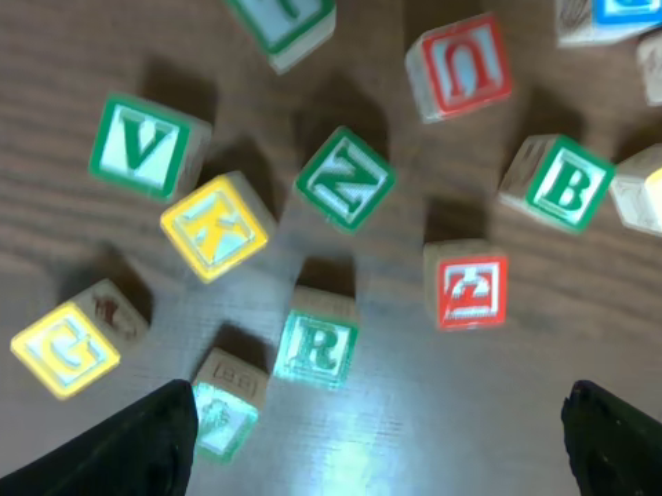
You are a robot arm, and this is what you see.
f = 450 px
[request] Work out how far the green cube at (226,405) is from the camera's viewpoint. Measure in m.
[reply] The depth is 0.192 m.
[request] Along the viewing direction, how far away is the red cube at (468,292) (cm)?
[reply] About 17.9 cm.
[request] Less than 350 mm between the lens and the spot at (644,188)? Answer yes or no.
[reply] yes
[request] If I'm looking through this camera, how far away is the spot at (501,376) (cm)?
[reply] I'd say 22.0 cm.
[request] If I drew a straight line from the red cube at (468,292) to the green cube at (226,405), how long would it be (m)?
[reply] Estimated: 0.111 m.
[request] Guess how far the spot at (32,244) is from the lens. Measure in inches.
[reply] Around 8.1 in.
